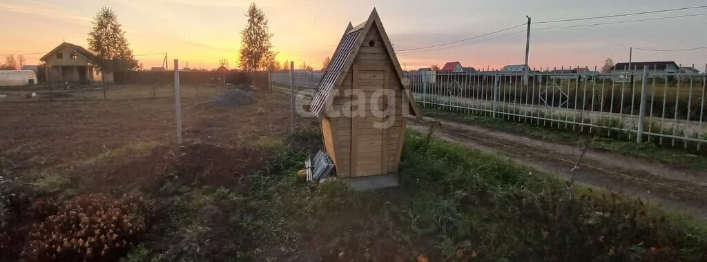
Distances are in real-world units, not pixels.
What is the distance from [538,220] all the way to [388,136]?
236 cm

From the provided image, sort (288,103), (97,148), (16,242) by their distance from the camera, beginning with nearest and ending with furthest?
(16,242), (97,148), (288,103)

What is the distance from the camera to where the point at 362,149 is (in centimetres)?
525

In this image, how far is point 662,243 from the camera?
10.7 feet

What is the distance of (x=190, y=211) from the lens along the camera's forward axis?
478 cm

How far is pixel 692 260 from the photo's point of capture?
310 centimetres

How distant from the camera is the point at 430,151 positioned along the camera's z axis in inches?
265

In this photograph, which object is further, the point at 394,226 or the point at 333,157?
the point at 333,157

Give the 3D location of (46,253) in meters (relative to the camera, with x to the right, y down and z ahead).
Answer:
(-2.89, 1.15, 3.57)

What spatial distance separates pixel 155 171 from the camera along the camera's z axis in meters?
5.89

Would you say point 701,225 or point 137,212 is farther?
point 137,212

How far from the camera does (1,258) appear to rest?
3773 mm

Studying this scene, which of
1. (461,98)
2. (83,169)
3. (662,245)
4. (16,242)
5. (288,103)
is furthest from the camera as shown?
(288,103)

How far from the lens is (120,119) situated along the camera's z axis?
12.8 m

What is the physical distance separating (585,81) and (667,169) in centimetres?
517

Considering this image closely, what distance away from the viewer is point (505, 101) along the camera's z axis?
43.1 ft

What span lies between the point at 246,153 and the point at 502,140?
6.28 meters

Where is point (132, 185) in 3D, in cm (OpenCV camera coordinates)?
(-323, 79, 555)

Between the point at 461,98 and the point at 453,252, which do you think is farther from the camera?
the point at 461,98

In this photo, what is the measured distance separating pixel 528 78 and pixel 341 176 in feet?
35.8

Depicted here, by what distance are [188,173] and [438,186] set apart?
3.83 meters

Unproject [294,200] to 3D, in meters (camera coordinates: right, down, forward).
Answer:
(-0.75, 0.89, 4.80)

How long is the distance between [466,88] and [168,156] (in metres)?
11.7
